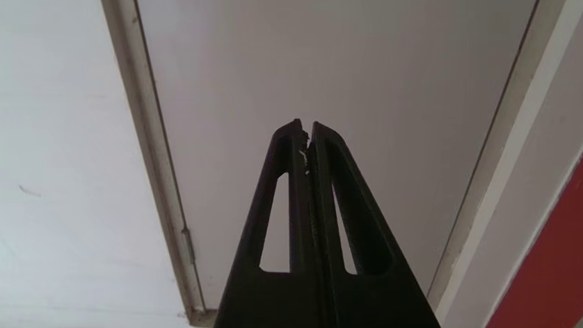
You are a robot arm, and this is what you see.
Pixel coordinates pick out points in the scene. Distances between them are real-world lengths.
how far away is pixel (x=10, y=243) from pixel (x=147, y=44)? 550 millimetres
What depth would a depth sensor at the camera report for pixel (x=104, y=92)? 628 millimetres
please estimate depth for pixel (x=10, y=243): 870 millimetres
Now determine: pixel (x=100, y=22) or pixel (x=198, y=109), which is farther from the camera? pixel (x=198, y=109)
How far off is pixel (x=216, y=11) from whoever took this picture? 577 millimetres
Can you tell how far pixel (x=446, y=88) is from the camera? 648 millimetres
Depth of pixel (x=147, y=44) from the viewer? 609 millimetres
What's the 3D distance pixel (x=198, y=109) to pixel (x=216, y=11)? 161 millimetres
